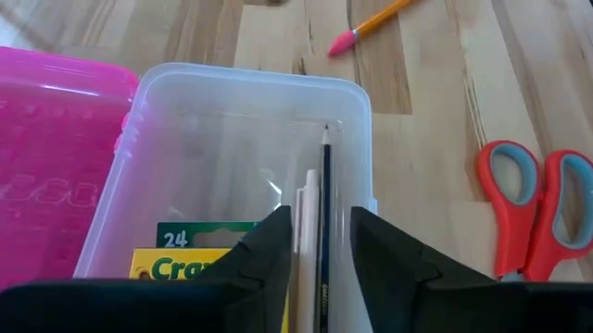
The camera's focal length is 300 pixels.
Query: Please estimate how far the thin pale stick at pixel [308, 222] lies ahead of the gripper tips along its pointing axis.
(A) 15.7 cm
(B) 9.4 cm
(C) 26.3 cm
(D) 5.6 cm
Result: (D)
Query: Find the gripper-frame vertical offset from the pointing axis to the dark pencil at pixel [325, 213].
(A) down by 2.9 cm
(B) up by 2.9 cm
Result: (A)
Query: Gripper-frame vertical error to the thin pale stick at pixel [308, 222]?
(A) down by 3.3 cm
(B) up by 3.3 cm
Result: (A)
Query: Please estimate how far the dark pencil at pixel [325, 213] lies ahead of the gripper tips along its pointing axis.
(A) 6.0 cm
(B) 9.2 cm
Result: (A)
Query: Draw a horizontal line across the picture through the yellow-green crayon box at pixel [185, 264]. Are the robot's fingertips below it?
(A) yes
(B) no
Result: (B)
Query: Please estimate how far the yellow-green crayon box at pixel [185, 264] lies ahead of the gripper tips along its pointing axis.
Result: 1.3 cm
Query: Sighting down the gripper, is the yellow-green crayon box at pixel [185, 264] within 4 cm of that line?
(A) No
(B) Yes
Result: (A)
